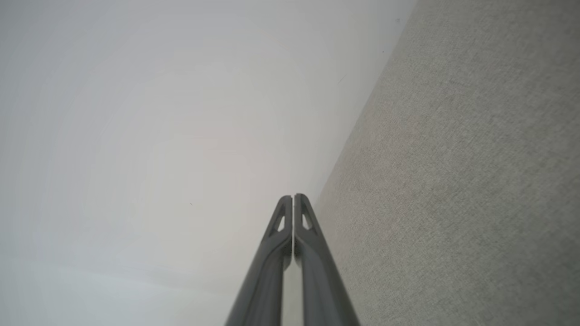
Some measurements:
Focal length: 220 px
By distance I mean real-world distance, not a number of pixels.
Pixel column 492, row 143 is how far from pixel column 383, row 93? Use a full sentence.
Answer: A straight line from pixel column 383, row 93 to pixel column 492, row 143 would be 19.1 cm long.
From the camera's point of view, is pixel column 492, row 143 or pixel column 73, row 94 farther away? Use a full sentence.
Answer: Of pixel column 73, row 94 and pixel column 492, row 143, the more remote from the camera is pixel column 73, row 94.
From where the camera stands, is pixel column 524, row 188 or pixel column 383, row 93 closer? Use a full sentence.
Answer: Pixel column 524, row 188 and pixel column 383, row 93 differ in depth, and the closer of them is pixel column 524, row 188.
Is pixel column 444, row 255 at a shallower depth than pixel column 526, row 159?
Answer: no
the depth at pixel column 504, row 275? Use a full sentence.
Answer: In camera coordinates, pixel column 504, row 275 has a depth of 12.7 cm.
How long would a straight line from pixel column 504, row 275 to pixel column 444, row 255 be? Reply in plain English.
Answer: Straight-line distance, pixel column 504, row 275 to pixel column 444, row 255: 3.9 cm.
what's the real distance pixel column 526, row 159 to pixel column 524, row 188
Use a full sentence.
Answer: The vector from pixel column 526, row 159 to pixel column 524, row 188 has a length of 1.7 cm.
